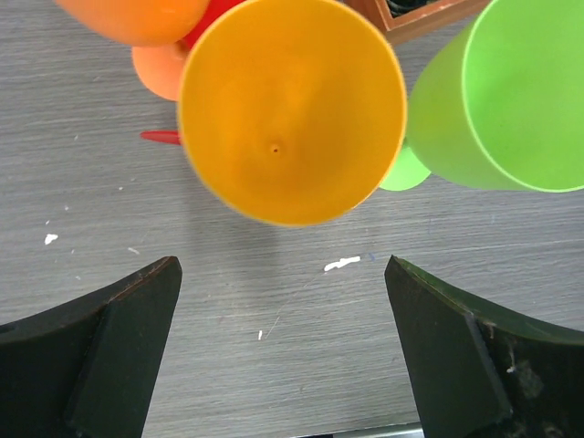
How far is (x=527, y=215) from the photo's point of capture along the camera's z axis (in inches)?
12.41

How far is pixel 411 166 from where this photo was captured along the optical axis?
0.300 m

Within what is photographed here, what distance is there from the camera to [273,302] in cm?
30.0

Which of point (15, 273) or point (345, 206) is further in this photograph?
point (15, 273)

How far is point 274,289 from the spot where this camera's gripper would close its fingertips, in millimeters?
154

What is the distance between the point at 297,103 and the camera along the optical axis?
0.184 m

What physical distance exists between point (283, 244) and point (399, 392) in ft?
0.554

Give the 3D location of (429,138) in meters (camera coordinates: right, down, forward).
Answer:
(0.069, -0.041, 0.172)

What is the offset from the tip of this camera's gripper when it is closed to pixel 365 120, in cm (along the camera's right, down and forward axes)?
(3.5, -6.1, 0.2)

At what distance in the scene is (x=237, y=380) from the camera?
30.1 cm

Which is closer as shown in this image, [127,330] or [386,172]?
[127,330]

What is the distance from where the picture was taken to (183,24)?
6.58 inches

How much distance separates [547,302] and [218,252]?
0.298m

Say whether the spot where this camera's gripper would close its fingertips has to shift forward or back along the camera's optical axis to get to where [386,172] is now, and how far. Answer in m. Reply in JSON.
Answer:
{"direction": "back", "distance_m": 0.018}

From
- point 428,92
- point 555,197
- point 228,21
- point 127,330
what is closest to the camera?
point 127,330

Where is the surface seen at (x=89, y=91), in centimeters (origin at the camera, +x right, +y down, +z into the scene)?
(-15.3, -10.2, 27.5)

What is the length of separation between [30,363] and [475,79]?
0.238 m

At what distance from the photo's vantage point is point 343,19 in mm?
132

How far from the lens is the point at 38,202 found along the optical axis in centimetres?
27.7

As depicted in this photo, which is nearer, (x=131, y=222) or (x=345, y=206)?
(x=345, y=206)

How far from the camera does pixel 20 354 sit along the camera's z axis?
0.062m

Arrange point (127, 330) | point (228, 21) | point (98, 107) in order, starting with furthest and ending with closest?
1. point (98, 107)
2. point (228, 21)
3. point (127, 330)

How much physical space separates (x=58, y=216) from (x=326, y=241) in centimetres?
21.4

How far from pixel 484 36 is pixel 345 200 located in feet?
0.390

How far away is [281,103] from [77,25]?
0.656ft

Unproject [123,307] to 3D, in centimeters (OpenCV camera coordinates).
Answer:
(-4.6, 2.4, 9.9)

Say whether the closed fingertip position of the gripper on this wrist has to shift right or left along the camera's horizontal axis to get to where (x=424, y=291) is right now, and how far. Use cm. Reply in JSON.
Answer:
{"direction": "right", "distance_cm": 4.4}
